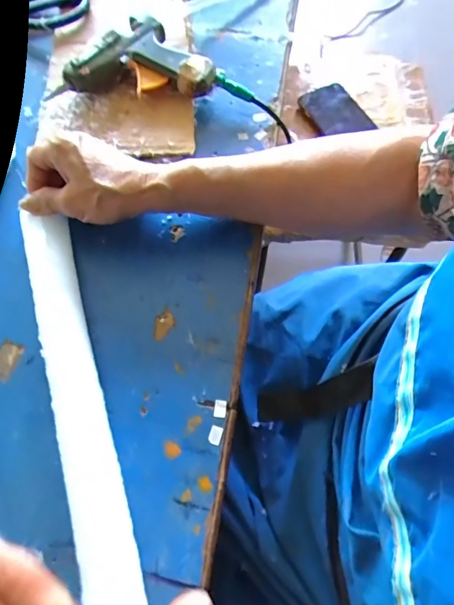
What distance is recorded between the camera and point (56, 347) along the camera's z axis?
0.996 feet

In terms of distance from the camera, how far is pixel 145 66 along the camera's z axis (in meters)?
0.399

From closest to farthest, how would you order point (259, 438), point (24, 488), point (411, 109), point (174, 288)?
point (24, 488) → point (174, 288) → point (259, 438) → point (411, 109)

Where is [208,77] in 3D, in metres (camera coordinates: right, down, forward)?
(-0.018, -0.212, 0.394)

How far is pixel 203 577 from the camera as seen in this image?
0.265 meters

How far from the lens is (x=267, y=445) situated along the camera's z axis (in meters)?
0.379

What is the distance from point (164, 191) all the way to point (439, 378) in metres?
0.220

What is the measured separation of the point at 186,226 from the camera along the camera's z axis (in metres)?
0.361

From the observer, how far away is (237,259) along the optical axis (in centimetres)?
34.9

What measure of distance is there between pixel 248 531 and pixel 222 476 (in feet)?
0.300

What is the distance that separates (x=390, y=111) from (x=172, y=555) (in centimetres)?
69.1

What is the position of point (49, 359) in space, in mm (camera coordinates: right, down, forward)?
(-128, 41, 300)

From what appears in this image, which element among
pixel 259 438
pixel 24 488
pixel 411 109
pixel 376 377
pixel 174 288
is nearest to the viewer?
pixel 376 377

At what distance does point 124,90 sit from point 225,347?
0.910 feet

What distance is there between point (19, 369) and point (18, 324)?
1.41 inches

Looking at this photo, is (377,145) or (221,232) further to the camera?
(221,232)

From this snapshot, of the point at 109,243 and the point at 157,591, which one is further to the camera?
the point at 109,243

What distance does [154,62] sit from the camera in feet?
1.292

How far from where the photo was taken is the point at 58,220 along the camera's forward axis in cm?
34.3

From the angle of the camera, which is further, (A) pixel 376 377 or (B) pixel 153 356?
(B) pixel 153 356

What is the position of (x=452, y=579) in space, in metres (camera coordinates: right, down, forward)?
(0.085, 0.105, 0.158)

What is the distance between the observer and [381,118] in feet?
2.208

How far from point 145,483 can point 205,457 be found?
0.044m
